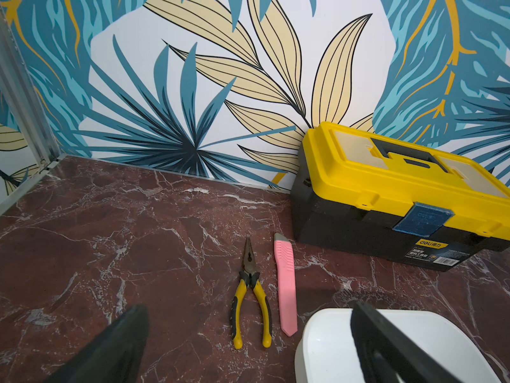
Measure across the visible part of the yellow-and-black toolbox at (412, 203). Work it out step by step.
Real span ≈ 21.7 cm
Opposite edges: (400, 262), (424, 147)
Apparent span = sqrt((424 - 400)^2 + (262 - 147)^2) = 117 px
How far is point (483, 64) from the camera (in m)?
0.39
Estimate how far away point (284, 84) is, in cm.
40.6
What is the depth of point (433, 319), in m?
0.30
